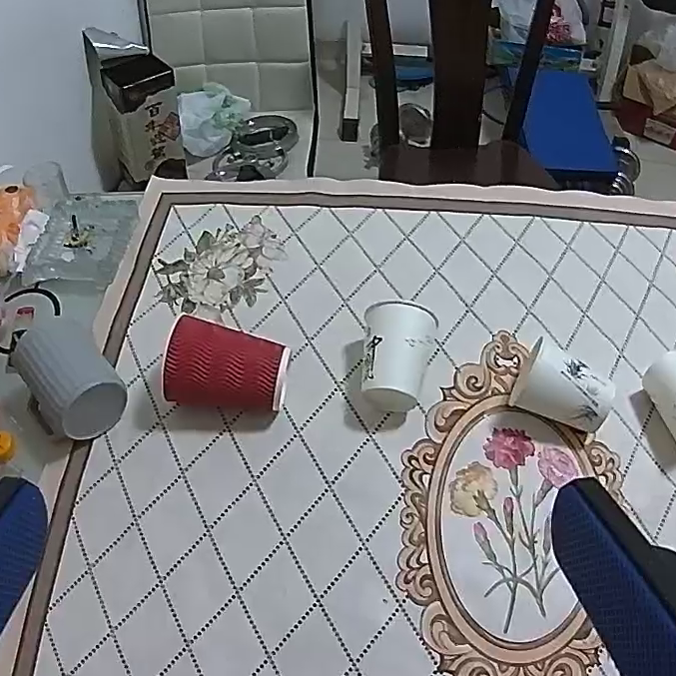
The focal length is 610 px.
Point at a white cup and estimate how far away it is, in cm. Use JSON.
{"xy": [399, 347], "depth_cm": 55.8}
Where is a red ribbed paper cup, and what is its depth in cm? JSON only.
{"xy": [217, 365], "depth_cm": 54.7}
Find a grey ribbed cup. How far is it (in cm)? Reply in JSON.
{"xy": [78, 388], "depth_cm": 53.0}
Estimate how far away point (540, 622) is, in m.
0.435
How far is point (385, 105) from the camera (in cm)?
133.9
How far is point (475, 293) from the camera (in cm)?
67.0
